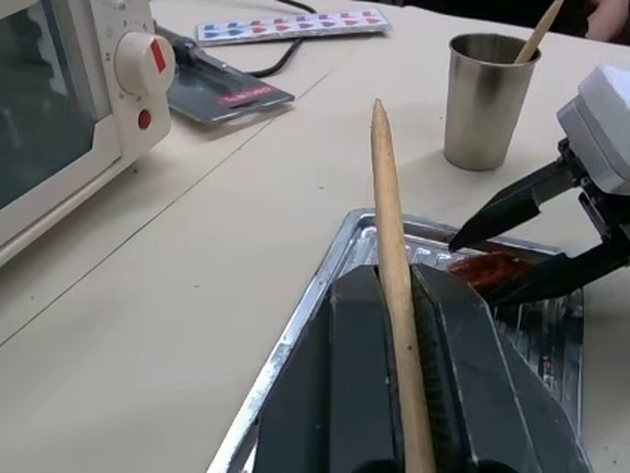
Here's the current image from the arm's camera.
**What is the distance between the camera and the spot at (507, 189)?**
approximately 32.2 cm

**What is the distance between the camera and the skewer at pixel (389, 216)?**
approximately 10.8 cm

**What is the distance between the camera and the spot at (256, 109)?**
approximately 50.9 cm

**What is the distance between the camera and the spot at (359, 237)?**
approximately 38.0 cm

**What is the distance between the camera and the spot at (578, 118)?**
approximately 25.2 cm

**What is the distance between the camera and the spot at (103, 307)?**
approximately 35.0 cm

